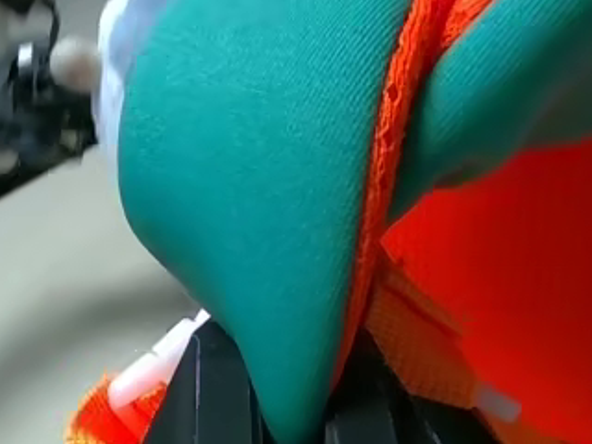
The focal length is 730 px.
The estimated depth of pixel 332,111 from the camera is 9.3 cm.
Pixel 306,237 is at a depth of 9.4 cm.
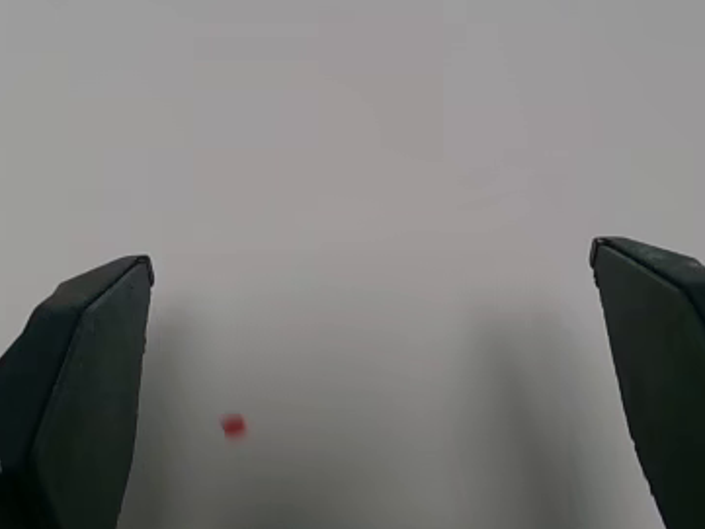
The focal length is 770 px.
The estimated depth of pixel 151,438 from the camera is 14.5 cm.
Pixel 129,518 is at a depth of 13.8 cm.
